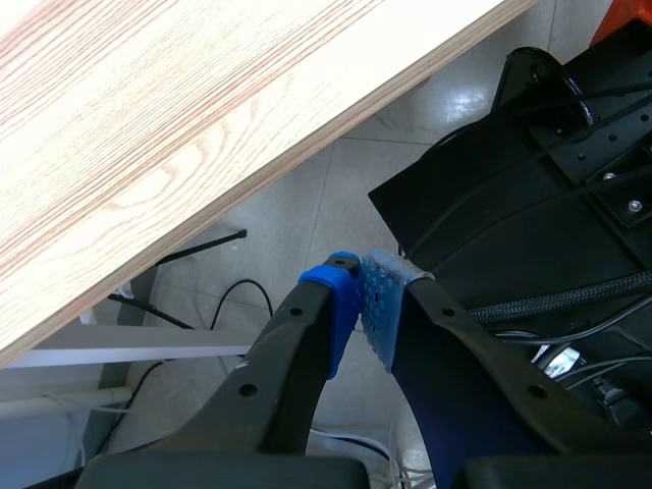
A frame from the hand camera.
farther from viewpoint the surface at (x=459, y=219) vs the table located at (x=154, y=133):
surface at (x=459, y=219)
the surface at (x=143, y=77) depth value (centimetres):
22.3
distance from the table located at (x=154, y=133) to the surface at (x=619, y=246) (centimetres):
36.8
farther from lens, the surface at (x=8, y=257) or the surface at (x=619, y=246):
surface at (x=619, y=246)
